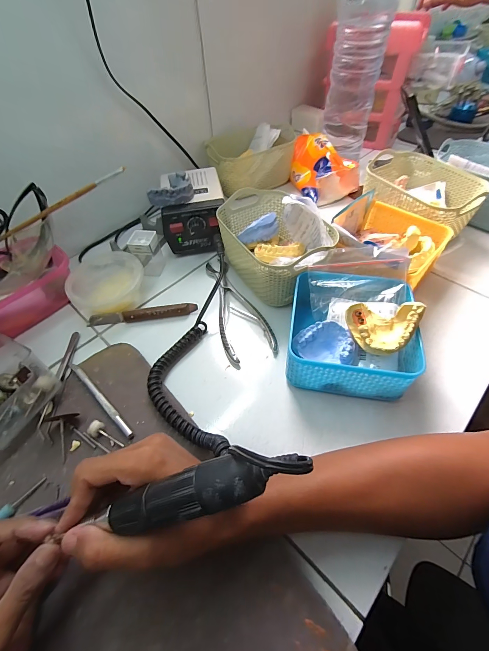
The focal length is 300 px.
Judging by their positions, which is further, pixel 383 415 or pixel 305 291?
pixel 305 291

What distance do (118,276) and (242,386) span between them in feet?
0.787

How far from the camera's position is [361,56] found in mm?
481

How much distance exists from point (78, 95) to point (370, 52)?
1.540ft

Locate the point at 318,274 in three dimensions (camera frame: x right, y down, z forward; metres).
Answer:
(0.090, -0.062, 0.359)

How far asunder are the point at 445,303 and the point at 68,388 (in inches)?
19.39

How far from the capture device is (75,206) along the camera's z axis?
1.689 feet

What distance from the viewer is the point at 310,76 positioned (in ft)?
2.134

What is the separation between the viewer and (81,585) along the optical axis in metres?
0.244

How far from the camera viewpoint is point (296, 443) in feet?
0.989

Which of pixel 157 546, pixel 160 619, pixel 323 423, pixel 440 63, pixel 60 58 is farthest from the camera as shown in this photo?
pixel 440 63

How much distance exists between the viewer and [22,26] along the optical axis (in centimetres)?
38.4

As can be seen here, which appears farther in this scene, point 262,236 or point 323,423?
point 262,236

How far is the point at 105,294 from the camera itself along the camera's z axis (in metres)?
0.393

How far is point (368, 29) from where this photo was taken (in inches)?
18.01

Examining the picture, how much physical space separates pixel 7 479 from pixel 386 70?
0.894 metres

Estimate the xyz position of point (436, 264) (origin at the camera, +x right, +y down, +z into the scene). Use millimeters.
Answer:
(295, -93, 454)

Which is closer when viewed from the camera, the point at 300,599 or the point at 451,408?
the point at 300,599

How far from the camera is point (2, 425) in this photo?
1.014 ft

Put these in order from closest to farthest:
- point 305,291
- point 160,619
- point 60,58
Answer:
point 160,619 → point 305,291 → point 60,58

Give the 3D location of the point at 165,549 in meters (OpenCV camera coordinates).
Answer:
(-0.051, 0.147, 0.194)

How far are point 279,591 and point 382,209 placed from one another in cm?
48.1

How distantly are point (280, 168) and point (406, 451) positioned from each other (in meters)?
0.544
